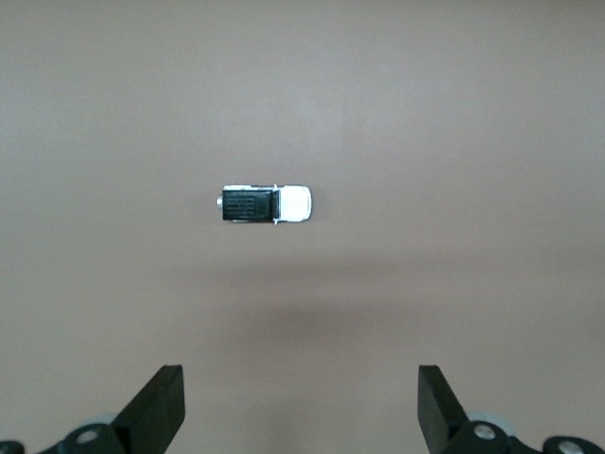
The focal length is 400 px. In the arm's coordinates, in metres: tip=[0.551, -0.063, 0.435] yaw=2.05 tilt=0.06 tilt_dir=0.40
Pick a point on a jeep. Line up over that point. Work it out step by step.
Jeep: pixel (265, 203)
Going straight down, the gripper lands at: (322, 220)
Offset right in the image ≈ -0.077 m
Offset up in the image ≈ 0.031 m
Image right, in the arm's axes = (cos(yaw), sin(yaw)) = (cos(2.05), sin(2.05)) = (-0.461, 0.887)
Image up, in the arm's axes = (-sin(yaw), cos(yaw)) = (-0.887, -0.461)
Move = offset right × image right + offset up × image up = -0.077 × (-0.461, 0.887) + 0.031 × (-0.887, -0.461) = (0.008, -0.083) m
New position = tip + move = (0.551, -0.063) + (0.008, -0.083) = (0.559, -0.146) m
Distance to move = √(0.008² + (-0.083)²) = 0.083 m
Lined up before the move (within 0.02 m)? 0.083 ≥ 0.02, so no
